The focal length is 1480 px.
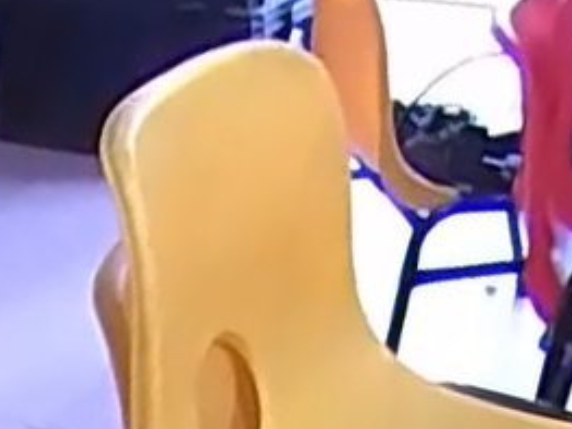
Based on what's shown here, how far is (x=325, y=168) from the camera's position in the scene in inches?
38.44

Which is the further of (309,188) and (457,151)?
(457,151)

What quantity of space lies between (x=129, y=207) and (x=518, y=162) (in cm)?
85.3

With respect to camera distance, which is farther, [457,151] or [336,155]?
[457,151]

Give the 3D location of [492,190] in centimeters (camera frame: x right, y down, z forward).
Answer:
(22.1, -2.6, 161.2)

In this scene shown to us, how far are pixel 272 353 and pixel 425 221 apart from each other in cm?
72.2

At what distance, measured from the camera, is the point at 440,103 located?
75.77 inches

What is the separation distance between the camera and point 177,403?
102.0 centimetres

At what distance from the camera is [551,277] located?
1.53 meters

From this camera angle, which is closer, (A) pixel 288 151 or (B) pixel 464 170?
(A) pixel 288 151

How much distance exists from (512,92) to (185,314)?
30.57 inches

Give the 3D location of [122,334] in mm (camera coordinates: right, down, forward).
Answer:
(-97, 71, 876)

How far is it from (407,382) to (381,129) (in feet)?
2.31

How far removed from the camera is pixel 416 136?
177.4 cm

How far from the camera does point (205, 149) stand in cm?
98.7

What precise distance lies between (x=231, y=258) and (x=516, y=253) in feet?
2.30

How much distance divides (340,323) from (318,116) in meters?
0.15

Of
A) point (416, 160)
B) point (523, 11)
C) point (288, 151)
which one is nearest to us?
point (288, 151)

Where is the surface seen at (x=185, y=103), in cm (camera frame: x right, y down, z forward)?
(-6.6, -7.3, 97.6)

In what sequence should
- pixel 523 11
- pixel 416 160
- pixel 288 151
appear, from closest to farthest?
pixel 288 151, pixel 523 11, pixel 416 160

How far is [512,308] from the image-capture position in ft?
6.56

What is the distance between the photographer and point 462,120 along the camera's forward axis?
1780 millimetres

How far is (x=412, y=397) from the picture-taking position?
1059mm
